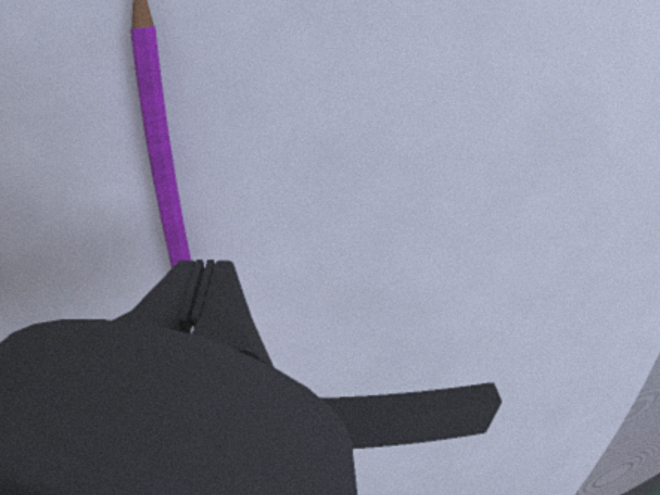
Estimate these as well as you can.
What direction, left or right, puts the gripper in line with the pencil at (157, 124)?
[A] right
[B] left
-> B
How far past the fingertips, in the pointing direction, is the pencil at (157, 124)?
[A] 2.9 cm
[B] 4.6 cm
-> B
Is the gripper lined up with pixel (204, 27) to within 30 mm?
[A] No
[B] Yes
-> A
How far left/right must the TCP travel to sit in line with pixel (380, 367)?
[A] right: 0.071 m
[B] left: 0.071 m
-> A
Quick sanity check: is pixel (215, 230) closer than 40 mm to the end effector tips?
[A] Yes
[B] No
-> B
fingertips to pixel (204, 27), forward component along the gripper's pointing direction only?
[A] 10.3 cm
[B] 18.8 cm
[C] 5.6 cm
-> C
